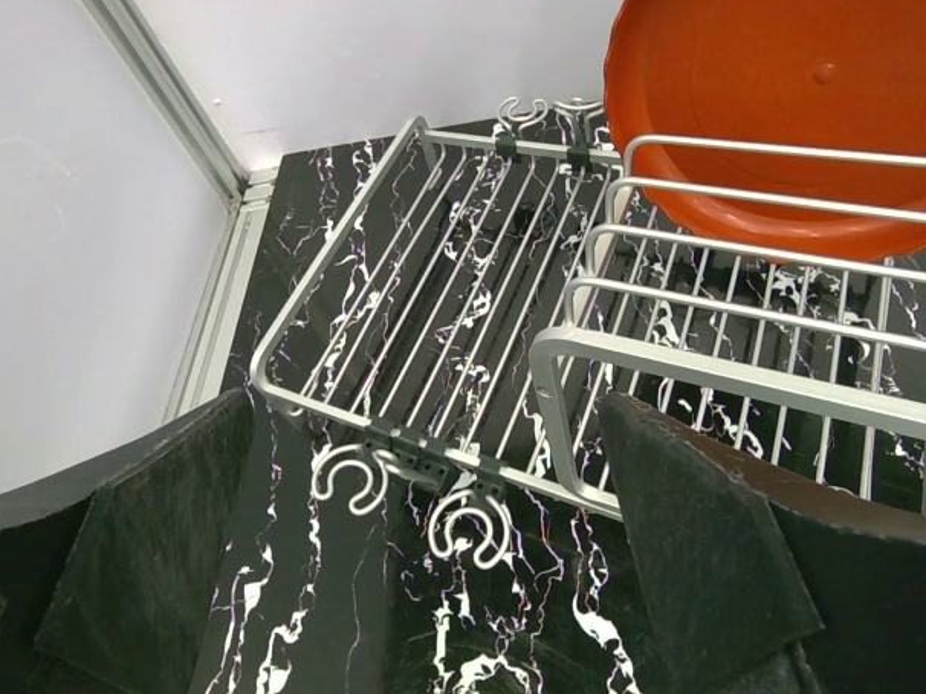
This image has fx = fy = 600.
If the gripper were to line up with the red-orange plate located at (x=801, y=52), would it shift left or right? Reply in plain English.
Answer: Confirmed: right.
Quick one: depth of the red-orange plate? Use mm. Reply in plain English.
Answer: About 244 millimeters.
